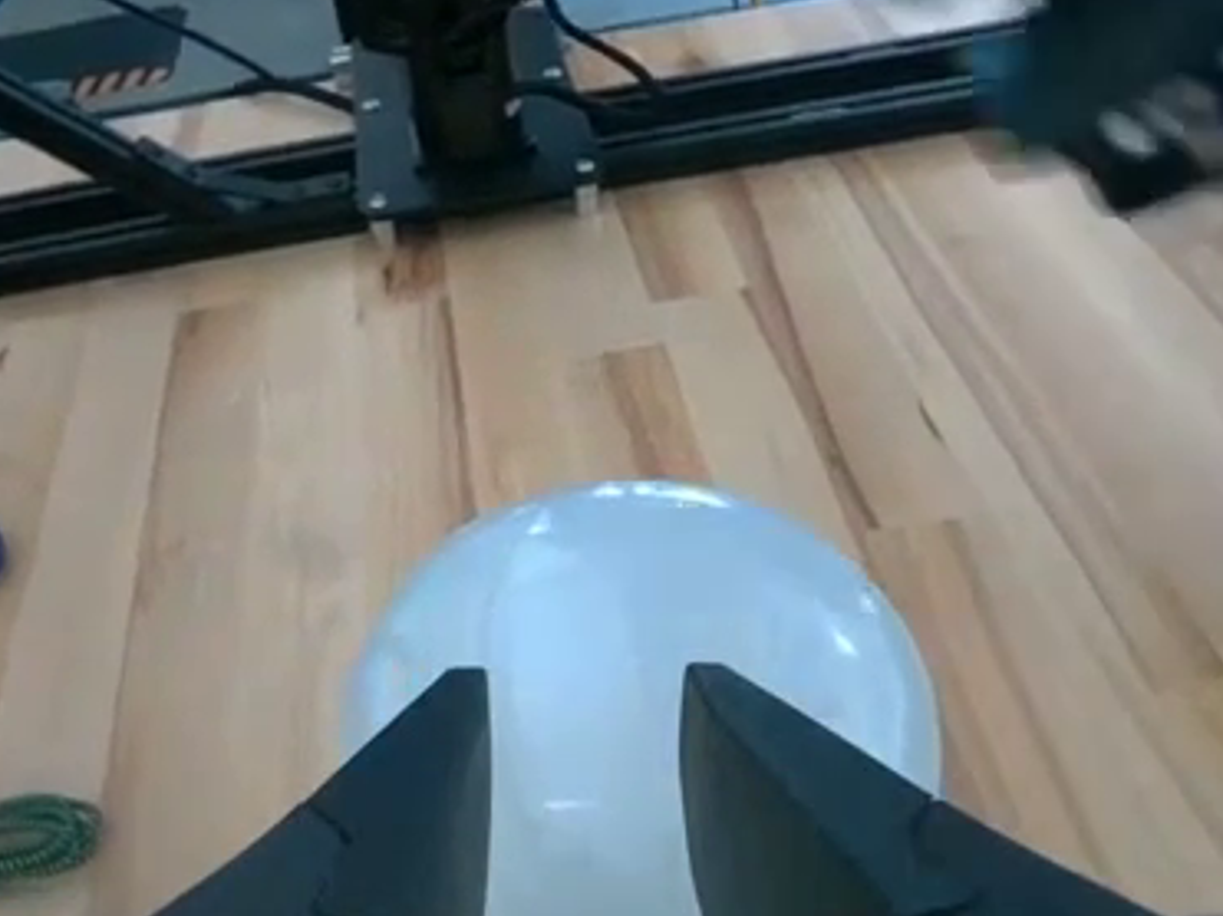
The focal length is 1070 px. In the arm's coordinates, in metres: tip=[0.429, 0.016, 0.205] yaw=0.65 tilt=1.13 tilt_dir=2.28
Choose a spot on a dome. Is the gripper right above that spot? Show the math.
Dome: pixel (647, 719)
Going straight down, the gripper lands at: (614, 900)
Offset right in the image ≈ 0.006 m
Offset up in the image ≈ 0.027 m
Image right, in the arm's axes = (cos(yaw), sin(yaw)) = (cos(0.65), sin(0.65)) = (0.796, 0.605)
Image up, in the arm's axes = (-sin(yaw), cos(yaw)) = (-0.605, 0.796)
Move = offset right × image right + offset up × image up = 0.006 × (0.796, 0.605) + 0.027 × (-0.605, 0.796) = (-0.012, 0.025) m
Target = tip + move = (0.429, 0.016) + (-0.012, 0.025) = (0.417, 0.041) m
Distance to move = √((-0.012)² + 0.025²) = 0.028 m
Lined up (within 0.02 m)? 0.028 ≥ 0.02, so no
